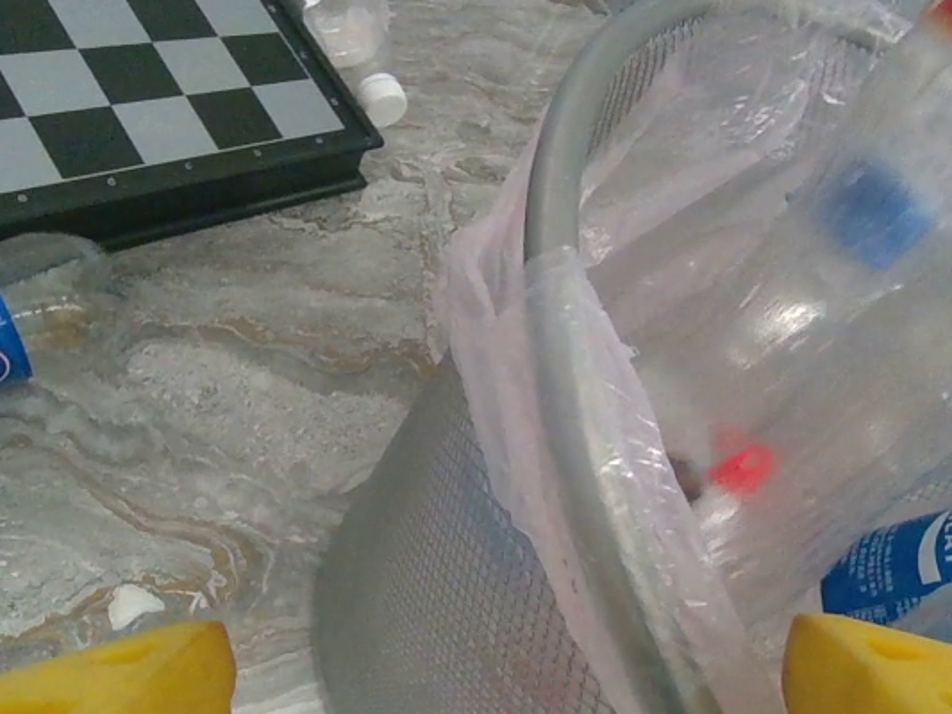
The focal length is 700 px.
If objects are stored in an array ordered by image column, with index 0 at the left, which gets the last index: the bottle at [15, 295] or the white cap at [381, 93]?
the white cap
After a left-right flip of the image, is the bottle at [15, 295] to the right or left of the white cap at [381, 93]?
right
If a depth cutoff kept only the closer of the white cap at [381, 93] and the bottle at [15, 295], would the white cap at [381, 93] be kept?
no
In a re-render with exponential distance fog, which would show weaker contrast, the white cap at [381, 93] or the bottle at [15, 295]?
the white cap
